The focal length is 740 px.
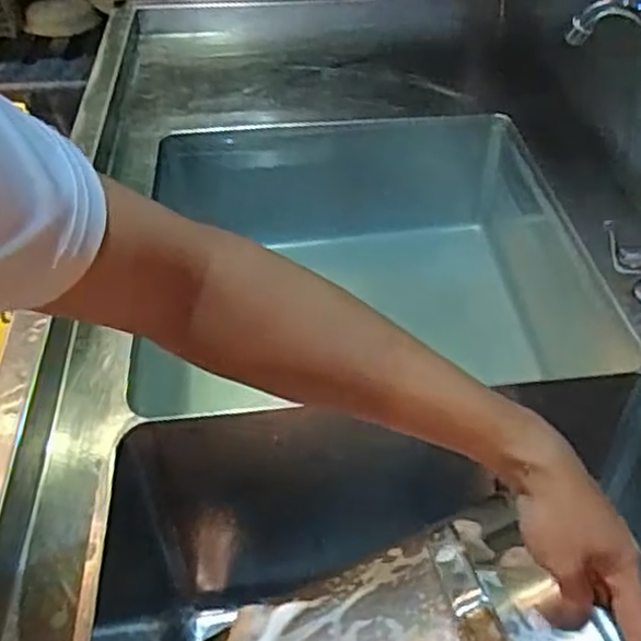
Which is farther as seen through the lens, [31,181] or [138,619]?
[138,619]

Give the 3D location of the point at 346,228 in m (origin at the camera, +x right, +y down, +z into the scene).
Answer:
(0.039, -0.138, 1.088)

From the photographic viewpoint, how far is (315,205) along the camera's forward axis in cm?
109.0

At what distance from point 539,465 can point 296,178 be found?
29.02 inches

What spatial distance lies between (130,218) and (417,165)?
2.534 ft

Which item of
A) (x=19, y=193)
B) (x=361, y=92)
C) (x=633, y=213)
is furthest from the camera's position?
(x=361, y=92)

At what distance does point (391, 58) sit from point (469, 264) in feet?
1.372

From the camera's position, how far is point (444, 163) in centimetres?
105.8

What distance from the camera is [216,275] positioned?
0.397m

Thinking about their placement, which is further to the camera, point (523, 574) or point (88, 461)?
point (88, 461)

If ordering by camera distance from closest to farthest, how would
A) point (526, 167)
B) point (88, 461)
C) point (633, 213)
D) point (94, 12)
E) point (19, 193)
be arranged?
1. point (19, 193)
2. point (88, 461)
3. point (633, 213)
4. point (526, 167)
5. point (94, 12)

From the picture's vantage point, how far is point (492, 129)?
1.080 m

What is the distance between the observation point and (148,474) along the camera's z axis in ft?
2.617

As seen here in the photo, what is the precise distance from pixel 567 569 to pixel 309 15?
3.620ft

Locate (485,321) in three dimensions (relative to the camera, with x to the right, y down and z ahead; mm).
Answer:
(240, -1, 1074)

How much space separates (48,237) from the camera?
30.2 centimetres

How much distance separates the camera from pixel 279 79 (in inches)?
46.48

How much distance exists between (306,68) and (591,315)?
640mm

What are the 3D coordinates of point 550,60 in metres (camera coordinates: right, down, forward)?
(0.346, -0.390, 1.063)

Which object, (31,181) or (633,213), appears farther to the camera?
(633,213)

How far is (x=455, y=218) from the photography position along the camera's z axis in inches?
41.90

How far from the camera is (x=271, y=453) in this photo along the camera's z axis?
0.815m

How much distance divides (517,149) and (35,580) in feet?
2.680
